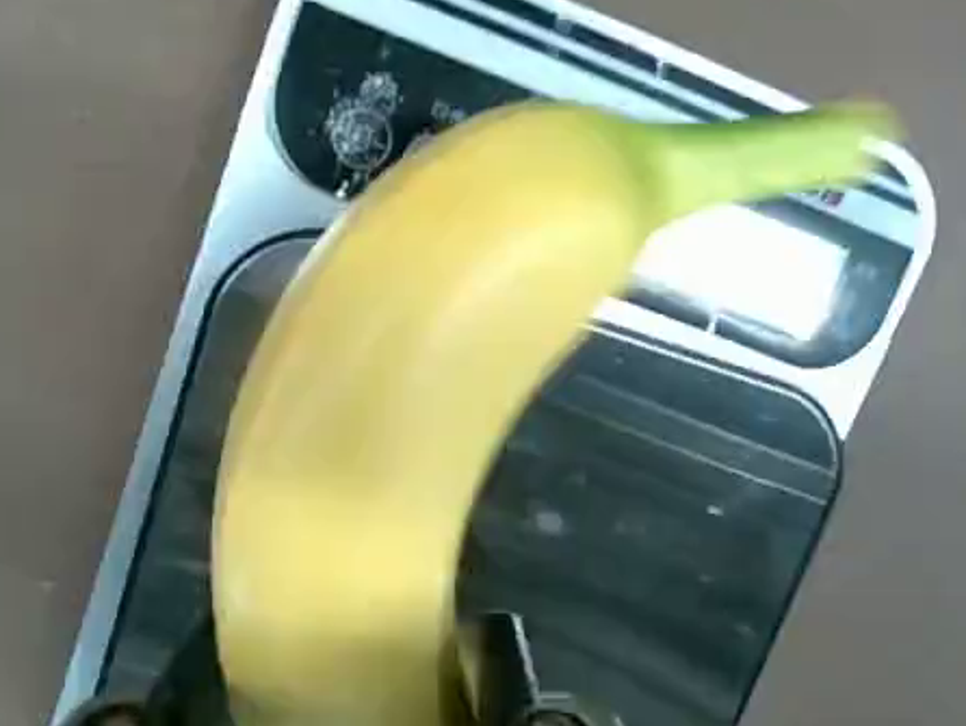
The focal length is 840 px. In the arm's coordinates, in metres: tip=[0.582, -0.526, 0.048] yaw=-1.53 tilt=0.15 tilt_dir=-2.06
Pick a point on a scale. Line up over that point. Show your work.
Scale: pixel (650, 512)
Going straight down, the gripper lands at: (362, 650)
Offset right in the image ~ 0.065 m
Offset up in the image ~ 0.014 m
Image right, in the arm's axes = (cos(yaw), sin(yaw)) = (cos(-1.53), sin(-1.53)) = (0.041, -0.999)
Image up, in the arm's axes = (-sin(yaw), cos(yaw)) = (0.999, 0.041)
Move = offset right * image right + offset up * image up = 0.065 * (0.041, -0.999) + 0.014 * (0.999, 0.041) = (0.017, -0.064) m
Goal = tip + move = (0.582, -0.526) + (0.017, -0.064) = (0.599, -0.590) m
Length of the move = sqrt(0.017**2 + (-0.064)**2) = 0.066 m
Already lined up (within 0.02 m)? 0.066 >= 0.02, so no
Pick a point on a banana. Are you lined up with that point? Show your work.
Banana: pixel (429, 313)
Going straight down, the gripper lands at: (362, 650)
Offset right in the image ~ 0.009 m
Offset up in the image ~ 0.066 m
Image right, in the arm's axes = (cos(yaw), sin(yaw)) = (cos(-1.53), sin(-1.53)) = (0.041, -0.999)
Image up, in the arm's axes = (-sin(yaw), cos(yaw)) = (0.999, 0.041)
Move = offset right * image right + offset up * image up = 0.009 * (0.041, -0.999) + 0.066 * (0.999, 0.041) = (0.066, -0.006) m
Goal = tip + move = (0.582, -0.526) + (0.066, -0.006) = (0.648, -0.532) m
Length of the move = sqrt(0.066**2 + (-0.006)**2) = 0.066 m
Lined up (within 0.02 m)? 0.066 >= 0.02, so no
